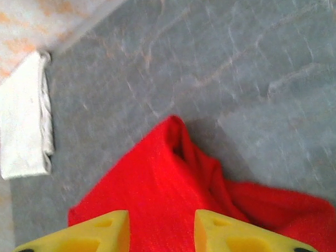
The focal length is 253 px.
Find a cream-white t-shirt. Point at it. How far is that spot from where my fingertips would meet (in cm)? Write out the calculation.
Where the fingertips would meet: pixel (162, 221), depth ≈ 9.3 cm
Cream-white t-shirt: pixel (24, 116), depth ≈ 49.6 cm
Forward = object depth - fingertip depth = 49.6 - 9.3 = 40.3 cm
Right of the fingertips ≈ -27.2 cm
Down from the fingertips ≈ -5.5 cm
Straight-line distance = sqrt(forward^2 + right^2 + down^2) = sqrt(40.3^2 + (-27.2)^2 + (-5.5)^2) = 48.9 cm
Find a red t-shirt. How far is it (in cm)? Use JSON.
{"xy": [146, 180], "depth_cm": 24.2}
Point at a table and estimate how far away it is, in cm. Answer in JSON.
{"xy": [262, 51], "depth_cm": 19.0}
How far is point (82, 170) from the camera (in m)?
0.370
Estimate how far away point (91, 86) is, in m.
0.349
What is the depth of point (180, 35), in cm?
24.3
